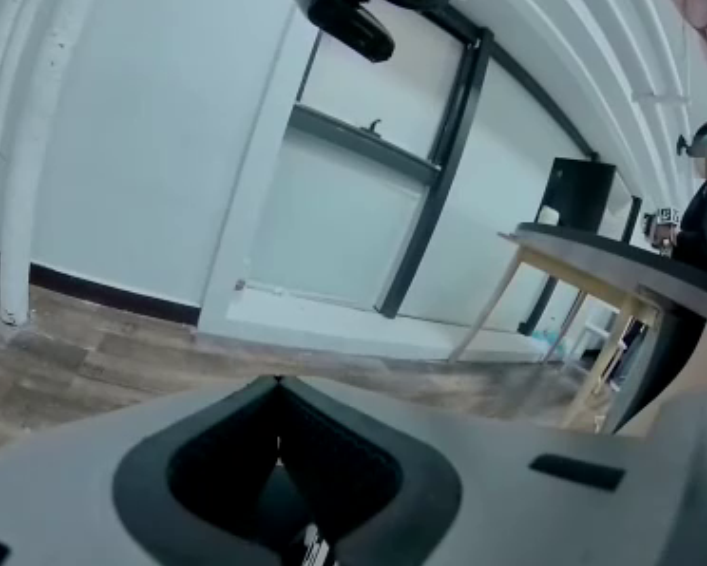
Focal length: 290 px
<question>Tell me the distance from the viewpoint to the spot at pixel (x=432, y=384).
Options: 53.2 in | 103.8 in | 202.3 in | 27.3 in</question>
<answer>53.2 in</answer>
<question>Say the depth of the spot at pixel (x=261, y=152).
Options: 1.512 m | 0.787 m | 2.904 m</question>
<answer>0.787 m</answer>
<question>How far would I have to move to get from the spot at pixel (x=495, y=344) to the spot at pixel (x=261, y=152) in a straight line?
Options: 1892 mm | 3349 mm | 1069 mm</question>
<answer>1892 mm</answer>
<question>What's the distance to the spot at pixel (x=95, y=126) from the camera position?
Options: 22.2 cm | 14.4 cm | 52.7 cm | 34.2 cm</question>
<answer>52.7 cm</answer>
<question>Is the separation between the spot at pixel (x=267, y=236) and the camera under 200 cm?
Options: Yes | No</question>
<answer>Yes</answer>
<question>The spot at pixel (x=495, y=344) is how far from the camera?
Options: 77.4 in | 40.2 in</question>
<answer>77.4 in</answer>
